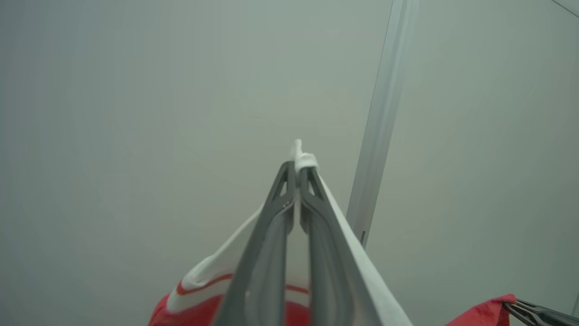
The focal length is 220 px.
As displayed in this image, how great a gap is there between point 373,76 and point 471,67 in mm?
263

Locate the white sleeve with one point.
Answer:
[304,159]

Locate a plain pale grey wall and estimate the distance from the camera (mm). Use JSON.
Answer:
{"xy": [136, 113], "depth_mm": 365}

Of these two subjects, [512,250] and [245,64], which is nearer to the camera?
[245,64]

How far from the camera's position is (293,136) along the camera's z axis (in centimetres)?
43.1

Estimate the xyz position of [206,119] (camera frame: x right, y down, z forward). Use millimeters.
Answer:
(-142, -63, 383)

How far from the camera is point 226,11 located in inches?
14.69

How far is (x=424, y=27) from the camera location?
0.468m

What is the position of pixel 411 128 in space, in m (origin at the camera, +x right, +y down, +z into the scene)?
(0.279, -0.062, 0.500)

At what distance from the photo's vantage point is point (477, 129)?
1.798ft

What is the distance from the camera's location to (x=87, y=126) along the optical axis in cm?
35.3

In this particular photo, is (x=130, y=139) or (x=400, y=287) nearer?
(x=130, y=139)

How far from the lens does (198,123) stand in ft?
1.251

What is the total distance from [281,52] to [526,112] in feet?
2.039

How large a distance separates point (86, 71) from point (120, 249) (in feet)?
0.969

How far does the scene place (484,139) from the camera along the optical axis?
0.559 m

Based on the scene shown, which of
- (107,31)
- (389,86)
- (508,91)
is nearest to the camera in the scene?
(107,31)

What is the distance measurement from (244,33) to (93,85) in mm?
265

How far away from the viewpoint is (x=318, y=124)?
1.464 ft
